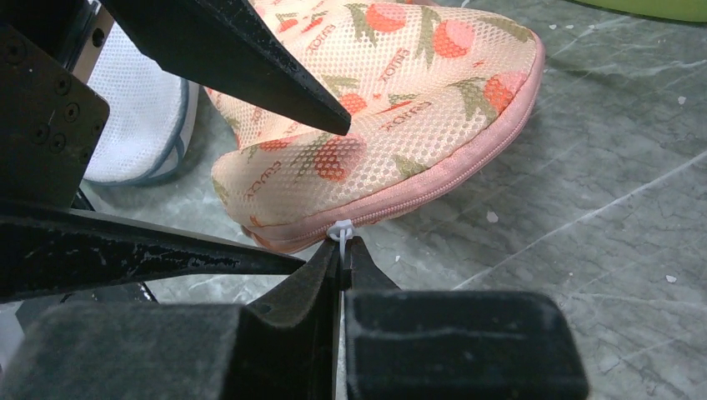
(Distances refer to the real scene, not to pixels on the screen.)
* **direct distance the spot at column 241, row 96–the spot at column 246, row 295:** 19.7 centimetres
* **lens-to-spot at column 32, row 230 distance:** 6.6 centimetres
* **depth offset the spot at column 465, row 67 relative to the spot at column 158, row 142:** -14.3 centimetres
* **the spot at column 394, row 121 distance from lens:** 14.4 centimetres
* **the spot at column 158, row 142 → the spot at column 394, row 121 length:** 24.7 centimetres
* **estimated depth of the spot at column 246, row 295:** 28.3 centimetres
